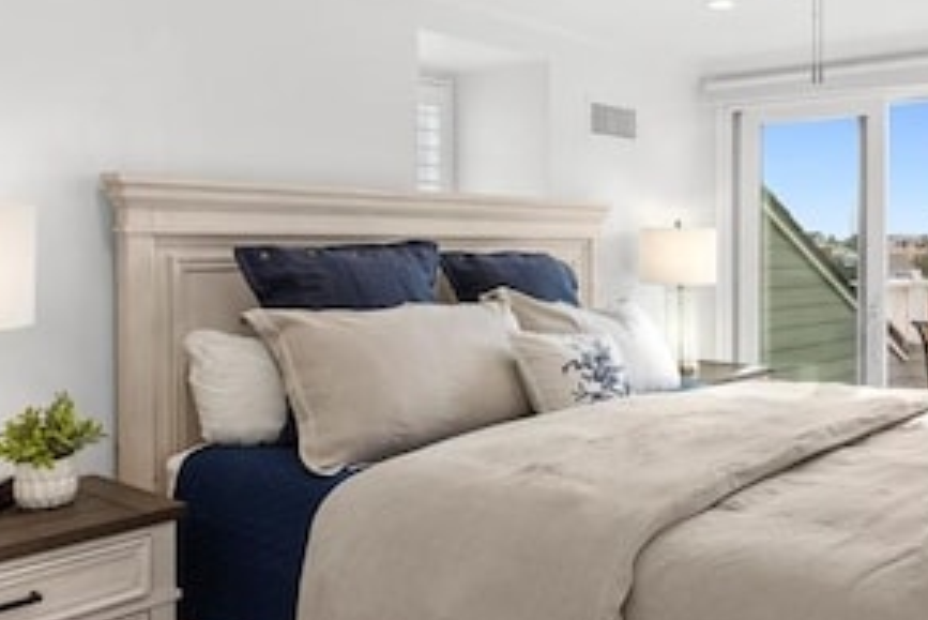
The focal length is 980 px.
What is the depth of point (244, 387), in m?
2.668
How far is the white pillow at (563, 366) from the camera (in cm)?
285.0
